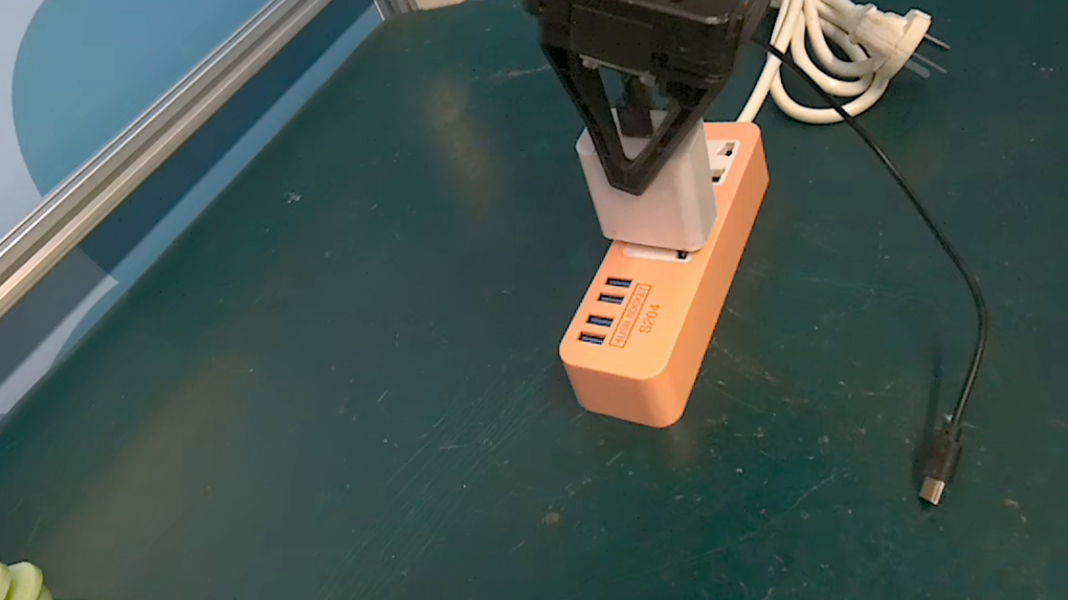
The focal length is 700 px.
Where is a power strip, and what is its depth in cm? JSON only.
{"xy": [638, 335], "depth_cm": 28.5}
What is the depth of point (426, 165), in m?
0.49
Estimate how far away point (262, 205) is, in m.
0.53
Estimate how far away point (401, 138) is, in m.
0.53
